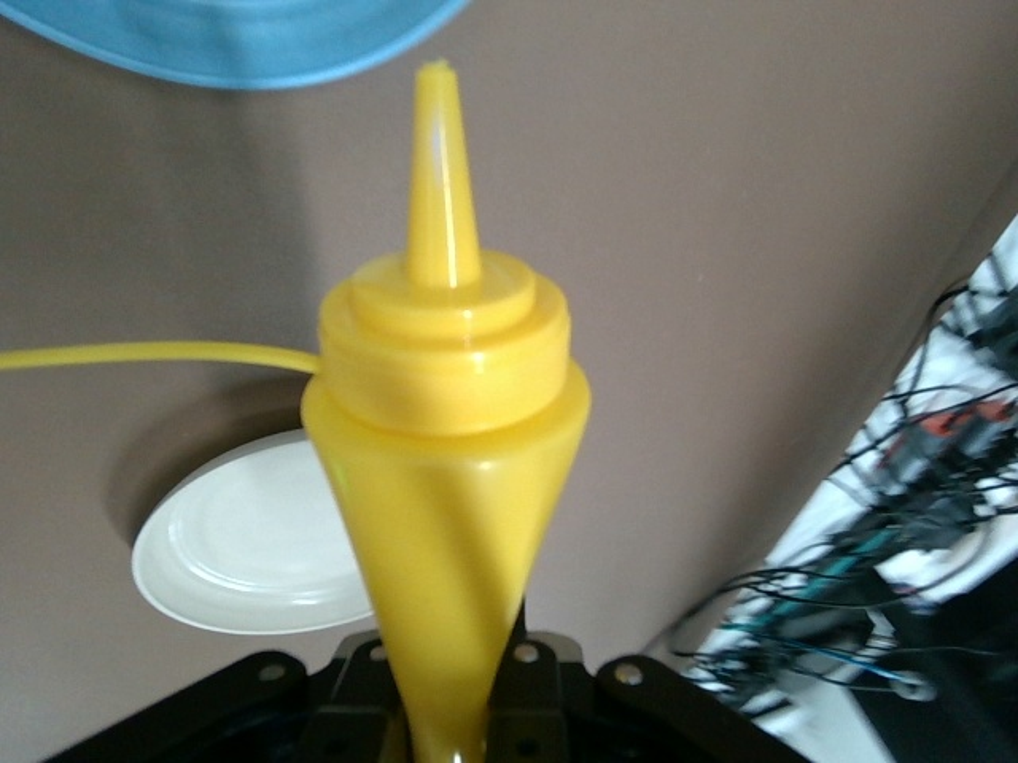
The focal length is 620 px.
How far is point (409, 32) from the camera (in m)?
0.199
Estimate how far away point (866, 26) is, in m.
0.278
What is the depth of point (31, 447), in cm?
28.2
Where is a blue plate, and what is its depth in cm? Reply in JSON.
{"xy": [210, 43], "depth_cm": 18.3}
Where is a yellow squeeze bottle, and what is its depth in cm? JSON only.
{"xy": [447, 401], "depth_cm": 8.9}
